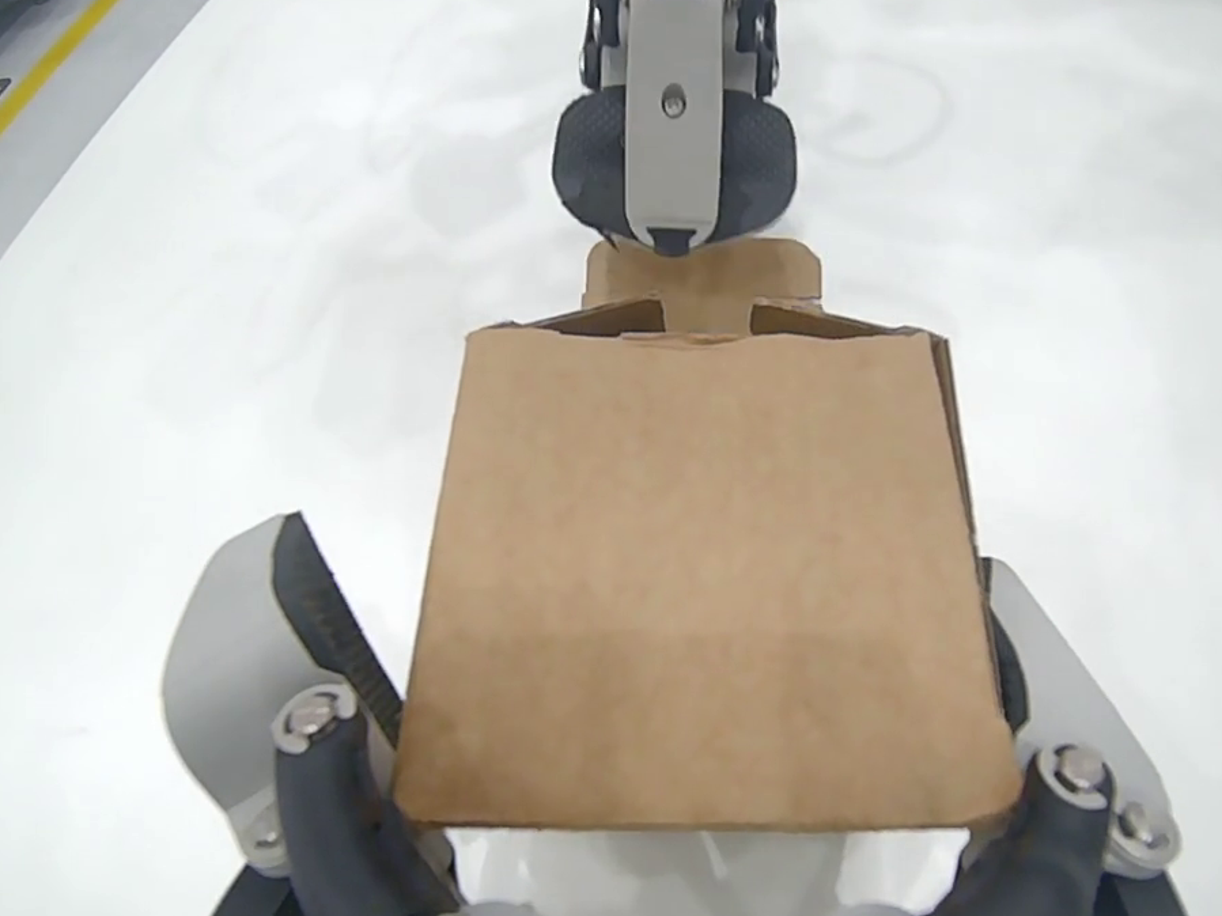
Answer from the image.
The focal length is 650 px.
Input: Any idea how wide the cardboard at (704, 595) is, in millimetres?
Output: 80 mm
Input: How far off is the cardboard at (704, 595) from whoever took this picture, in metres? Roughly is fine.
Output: 0.09 m
